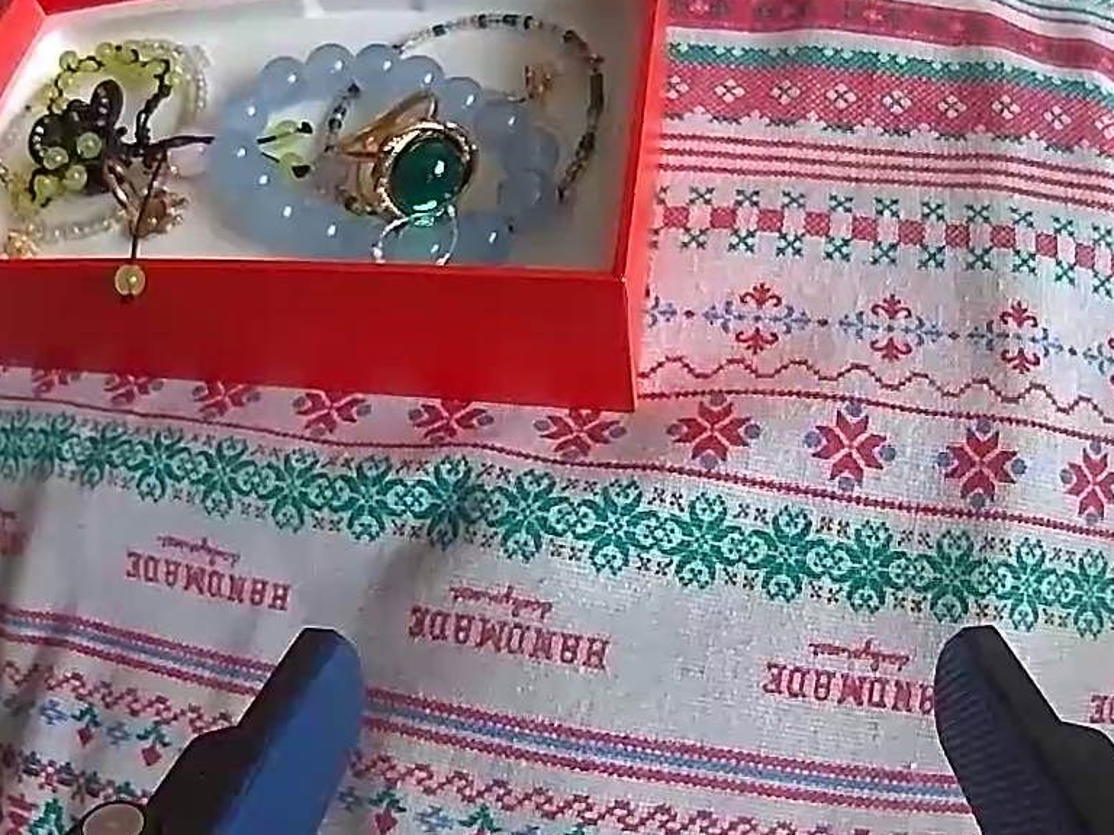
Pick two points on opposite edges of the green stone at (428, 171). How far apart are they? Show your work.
True span ≈ 1.8 cm
Edges: (404, 217), (448, 134)
Span in the image = √((448 - 404)² + (217 - 134)²) = 94 px
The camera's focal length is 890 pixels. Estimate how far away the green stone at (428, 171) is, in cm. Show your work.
Distance from the camera = focal length · true span / span in the image = 890 · 1.8 / 94 = 17.0 cm
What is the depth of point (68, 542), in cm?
17.7
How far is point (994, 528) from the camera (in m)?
0.176
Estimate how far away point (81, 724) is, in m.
0.164
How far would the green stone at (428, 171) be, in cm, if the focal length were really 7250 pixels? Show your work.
Distance from the camera = focal length · true span / span in the image = 7250 · 1.8 / 94 = 138.8 cm
